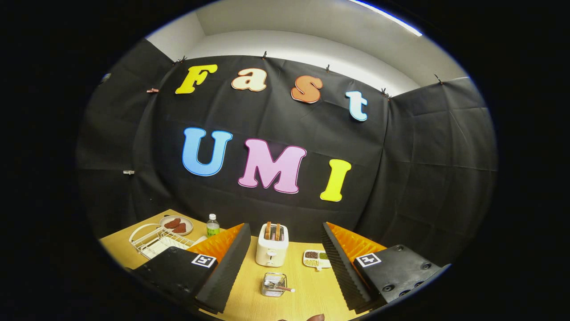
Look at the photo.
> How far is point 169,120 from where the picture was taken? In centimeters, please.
approximately 69.0 cm
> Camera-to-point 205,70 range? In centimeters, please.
approximately 71.0 cm
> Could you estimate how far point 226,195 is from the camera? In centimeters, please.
approximately 77.2 cm
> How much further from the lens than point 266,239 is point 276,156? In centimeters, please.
approximately 32.5 cm
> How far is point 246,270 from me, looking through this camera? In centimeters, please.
approximately 40.9 cm
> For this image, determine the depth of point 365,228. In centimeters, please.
approximately 86.4 cm
